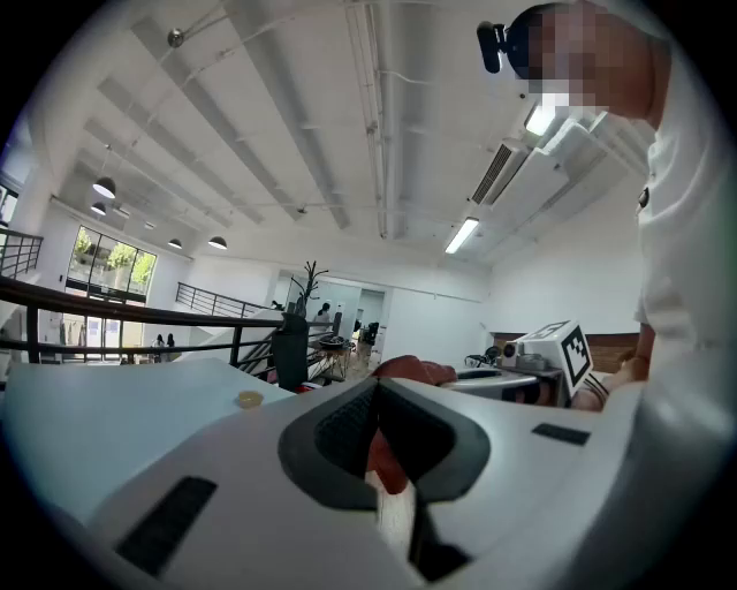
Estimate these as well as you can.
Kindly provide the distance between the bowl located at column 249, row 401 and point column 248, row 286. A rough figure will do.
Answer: 5.5 meters.
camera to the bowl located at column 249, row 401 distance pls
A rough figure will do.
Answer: 0.6 meters.
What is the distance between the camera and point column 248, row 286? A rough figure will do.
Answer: 4.9 meters.
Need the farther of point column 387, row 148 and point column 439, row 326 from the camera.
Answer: Point column 439, row 326.
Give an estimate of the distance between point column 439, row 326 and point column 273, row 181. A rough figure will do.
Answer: 5.3 meters.
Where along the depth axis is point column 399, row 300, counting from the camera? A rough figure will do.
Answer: 4.4 meters.
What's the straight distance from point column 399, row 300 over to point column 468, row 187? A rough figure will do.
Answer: 2.9 meters.
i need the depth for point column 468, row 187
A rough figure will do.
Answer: 2.3 meters.
